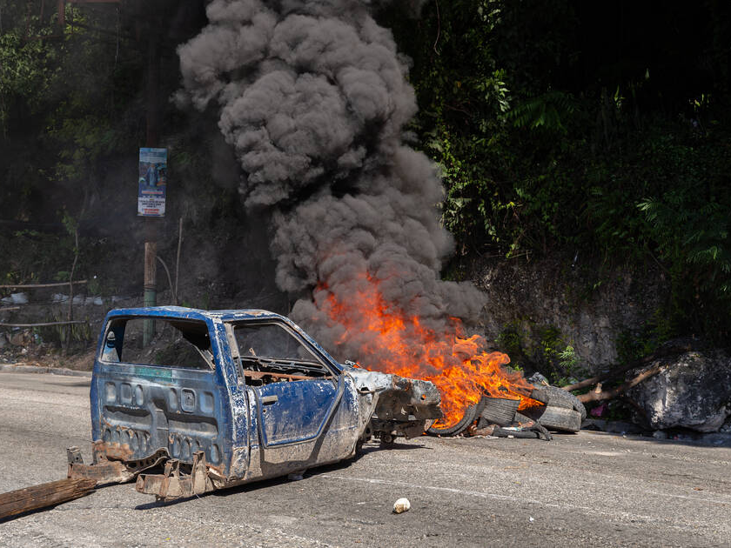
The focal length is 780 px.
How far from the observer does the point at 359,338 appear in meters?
10.7

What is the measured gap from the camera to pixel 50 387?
1283 centimetres

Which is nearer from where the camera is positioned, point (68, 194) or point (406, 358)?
point (406, 358)

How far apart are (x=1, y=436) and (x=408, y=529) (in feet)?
17.6

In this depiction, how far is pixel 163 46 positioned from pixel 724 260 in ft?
41.5

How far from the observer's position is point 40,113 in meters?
22.0

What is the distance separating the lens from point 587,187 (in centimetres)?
1235

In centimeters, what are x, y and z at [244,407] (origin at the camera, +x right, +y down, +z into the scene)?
(-87, 96, 557)

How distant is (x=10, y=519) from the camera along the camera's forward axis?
17.8 ft

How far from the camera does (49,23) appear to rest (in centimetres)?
2141

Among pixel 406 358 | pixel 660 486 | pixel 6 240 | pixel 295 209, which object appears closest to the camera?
pixel 660 486

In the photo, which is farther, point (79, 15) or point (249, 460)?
point (79, 15)

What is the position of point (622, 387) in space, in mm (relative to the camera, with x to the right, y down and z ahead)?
(3516, 1553, 10665)

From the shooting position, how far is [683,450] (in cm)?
892

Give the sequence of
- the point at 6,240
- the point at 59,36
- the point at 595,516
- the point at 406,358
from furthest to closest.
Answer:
the point at 6,240 > the point at 59,36 > the point at 406,358 > the point at 595,516

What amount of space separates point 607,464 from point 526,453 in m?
0.81

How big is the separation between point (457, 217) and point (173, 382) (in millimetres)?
8584

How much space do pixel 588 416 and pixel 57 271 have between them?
15.2m

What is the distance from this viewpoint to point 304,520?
5289 mm

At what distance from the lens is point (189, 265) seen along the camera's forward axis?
1877cm

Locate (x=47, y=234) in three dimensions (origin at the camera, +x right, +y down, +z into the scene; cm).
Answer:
(-906, -113, 2206)

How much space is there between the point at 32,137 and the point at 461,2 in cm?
1430

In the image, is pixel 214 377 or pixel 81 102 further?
pixel 81 102
